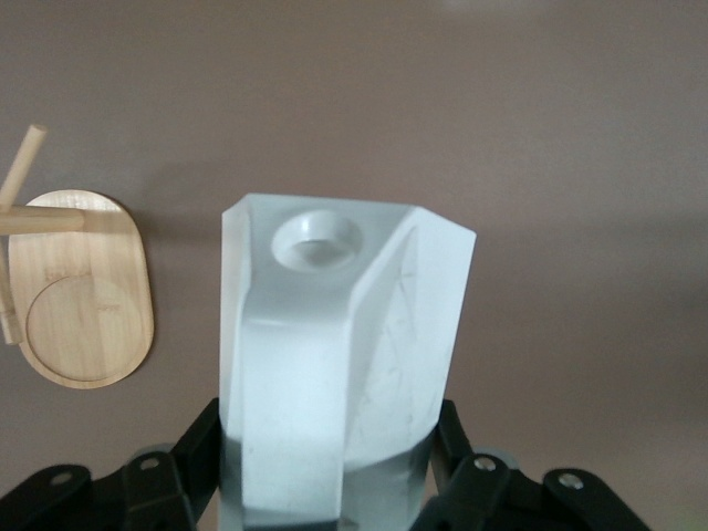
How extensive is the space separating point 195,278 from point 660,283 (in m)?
0.625

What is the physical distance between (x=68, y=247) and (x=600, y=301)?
2.166ft

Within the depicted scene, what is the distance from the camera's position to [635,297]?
0.595m

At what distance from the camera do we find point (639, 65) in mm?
557

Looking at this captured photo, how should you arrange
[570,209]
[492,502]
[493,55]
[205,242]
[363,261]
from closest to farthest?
[492,502] → [363,261] → [205,242] → [493,55] → [570,209]

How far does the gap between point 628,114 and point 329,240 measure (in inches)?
23.72

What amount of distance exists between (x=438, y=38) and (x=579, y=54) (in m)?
0.188

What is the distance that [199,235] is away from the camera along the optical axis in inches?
19.20

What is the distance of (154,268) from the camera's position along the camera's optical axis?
48.3cm

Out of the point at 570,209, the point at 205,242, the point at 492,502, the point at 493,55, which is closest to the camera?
the point at 492,502

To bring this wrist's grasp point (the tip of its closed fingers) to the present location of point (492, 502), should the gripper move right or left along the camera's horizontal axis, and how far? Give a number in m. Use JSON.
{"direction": "right", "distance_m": 0.040}

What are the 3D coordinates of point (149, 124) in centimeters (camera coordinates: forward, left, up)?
(46.6, 22.7, 16.0)

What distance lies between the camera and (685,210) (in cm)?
59.4

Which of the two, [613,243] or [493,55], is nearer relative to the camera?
[493,55]

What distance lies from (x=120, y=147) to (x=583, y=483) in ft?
1.683

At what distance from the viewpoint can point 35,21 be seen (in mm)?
438

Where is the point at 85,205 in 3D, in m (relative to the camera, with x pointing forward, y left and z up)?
(0.453, 0.289, 0.069)

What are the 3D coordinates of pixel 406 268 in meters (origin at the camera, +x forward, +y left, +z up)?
(0.130, -0.015, 0.001)

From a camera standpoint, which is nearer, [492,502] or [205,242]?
[492,502]

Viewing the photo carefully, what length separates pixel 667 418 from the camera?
62.8 centimetres

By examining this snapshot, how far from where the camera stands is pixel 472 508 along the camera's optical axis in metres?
0.089

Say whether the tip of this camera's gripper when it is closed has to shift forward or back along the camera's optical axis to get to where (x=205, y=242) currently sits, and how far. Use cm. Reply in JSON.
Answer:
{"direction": "forward", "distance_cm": 32.5}

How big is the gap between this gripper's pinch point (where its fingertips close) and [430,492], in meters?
0.197

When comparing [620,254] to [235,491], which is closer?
[235,491]

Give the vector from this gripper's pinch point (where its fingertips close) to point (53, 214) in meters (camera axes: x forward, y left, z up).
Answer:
(0.235, 0.275, 0.115)

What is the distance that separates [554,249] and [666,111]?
24.2 centimetres

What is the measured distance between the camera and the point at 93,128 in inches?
18.00
